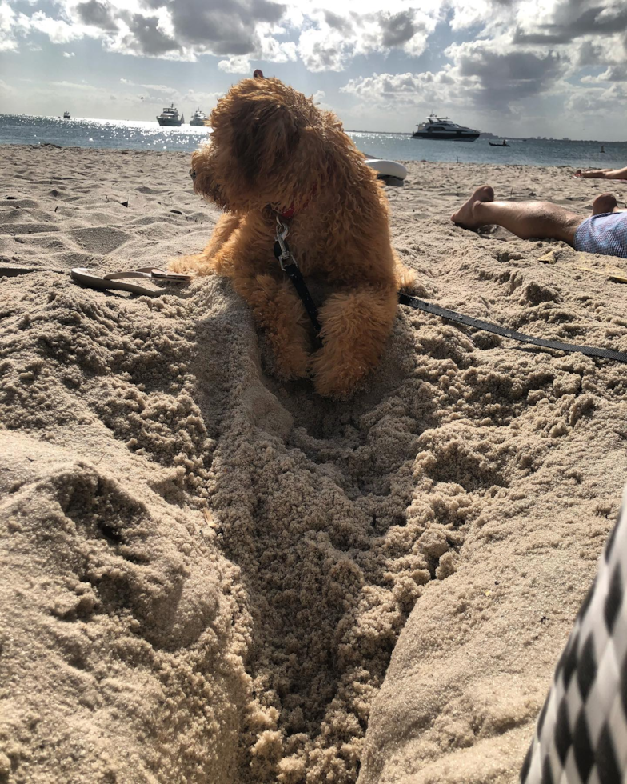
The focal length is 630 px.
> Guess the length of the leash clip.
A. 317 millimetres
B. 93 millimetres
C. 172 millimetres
B
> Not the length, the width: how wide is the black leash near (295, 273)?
20 millimetres
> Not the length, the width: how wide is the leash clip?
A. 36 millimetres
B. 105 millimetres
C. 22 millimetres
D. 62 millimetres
C
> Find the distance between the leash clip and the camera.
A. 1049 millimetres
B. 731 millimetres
A
